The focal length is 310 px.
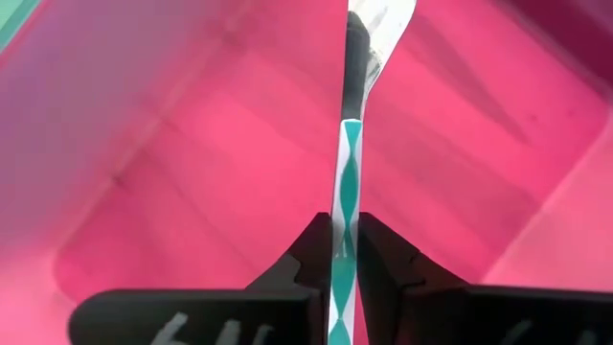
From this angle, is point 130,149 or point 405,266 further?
point 130,149

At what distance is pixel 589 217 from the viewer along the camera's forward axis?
0.148m

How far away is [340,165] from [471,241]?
0.298 feet

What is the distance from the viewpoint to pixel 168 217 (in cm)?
14.8

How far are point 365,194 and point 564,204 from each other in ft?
0.317

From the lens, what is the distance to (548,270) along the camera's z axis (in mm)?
148

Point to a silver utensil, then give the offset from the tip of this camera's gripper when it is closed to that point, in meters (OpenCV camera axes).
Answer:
(346, 182), offset (0.001, -0.016, -0.008)

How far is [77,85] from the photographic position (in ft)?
0.477

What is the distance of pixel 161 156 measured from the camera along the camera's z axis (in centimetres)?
14.7

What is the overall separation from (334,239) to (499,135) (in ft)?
0.345

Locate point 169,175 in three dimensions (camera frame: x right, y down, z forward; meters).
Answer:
(-0.067, 0.001, 0.148)

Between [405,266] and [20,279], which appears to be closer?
[405,266]

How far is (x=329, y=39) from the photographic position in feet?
0.481

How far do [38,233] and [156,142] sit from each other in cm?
7.2

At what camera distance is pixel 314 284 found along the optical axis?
6.1 centimetres

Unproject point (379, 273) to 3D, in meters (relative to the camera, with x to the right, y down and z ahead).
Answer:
(0.017, 0.024, 0.074)

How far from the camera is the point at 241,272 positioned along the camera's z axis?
0.149 m
